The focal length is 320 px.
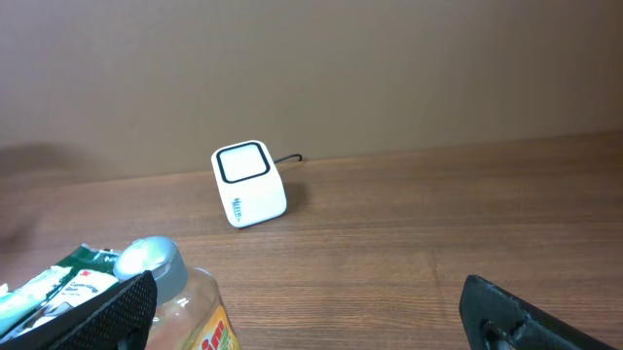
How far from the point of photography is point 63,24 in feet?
1.85

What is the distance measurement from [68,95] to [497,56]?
80.1 cm

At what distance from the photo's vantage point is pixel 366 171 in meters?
0.56

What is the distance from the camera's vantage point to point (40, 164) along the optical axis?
71.7 centimetres

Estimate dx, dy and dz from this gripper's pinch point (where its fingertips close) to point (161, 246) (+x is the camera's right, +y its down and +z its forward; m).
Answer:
(-0.077, 0.003, 0.069)

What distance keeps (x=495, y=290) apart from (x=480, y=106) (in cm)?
55.4

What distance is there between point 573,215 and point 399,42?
1.133ft

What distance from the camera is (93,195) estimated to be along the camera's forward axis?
0.65m

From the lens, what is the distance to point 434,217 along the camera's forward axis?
0.41m

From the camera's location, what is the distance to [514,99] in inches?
21.20

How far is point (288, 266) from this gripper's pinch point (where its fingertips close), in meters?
0.29

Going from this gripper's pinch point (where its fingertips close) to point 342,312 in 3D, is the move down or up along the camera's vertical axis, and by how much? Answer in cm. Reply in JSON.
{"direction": "down", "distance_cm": 9.8}

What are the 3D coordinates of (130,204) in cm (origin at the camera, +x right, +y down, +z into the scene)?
(-33.0, 5.7, 58.4)

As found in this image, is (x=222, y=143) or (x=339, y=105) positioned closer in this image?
(x=339, y=105)

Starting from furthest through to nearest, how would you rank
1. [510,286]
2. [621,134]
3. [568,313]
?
1. [621,134]
2. [510,286]
3. [568,313]

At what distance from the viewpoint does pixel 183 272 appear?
6.76 inches

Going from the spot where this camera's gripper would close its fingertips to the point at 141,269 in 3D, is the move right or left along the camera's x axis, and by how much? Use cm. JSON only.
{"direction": "left", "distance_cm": 8.2}

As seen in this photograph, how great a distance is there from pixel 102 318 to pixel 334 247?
33.5 centimetres

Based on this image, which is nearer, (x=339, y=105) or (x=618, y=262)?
(x=618, y=262)

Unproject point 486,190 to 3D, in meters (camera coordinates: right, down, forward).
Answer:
(0.253, 0.023, 0.447)

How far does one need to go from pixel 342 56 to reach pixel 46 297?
52.7 cm

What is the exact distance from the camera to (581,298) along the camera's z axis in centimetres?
27.7

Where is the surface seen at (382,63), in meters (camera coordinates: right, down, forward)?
(0.125, -0.188, 0.535)

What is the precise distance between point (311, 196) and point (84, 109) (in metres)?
0.51

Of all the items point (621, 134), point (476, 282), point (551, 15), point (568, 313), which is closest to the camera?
point (476, 282)

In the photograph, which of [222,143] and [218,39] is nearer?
[218,39]

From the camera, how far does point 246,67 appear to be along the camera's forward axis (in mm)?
564
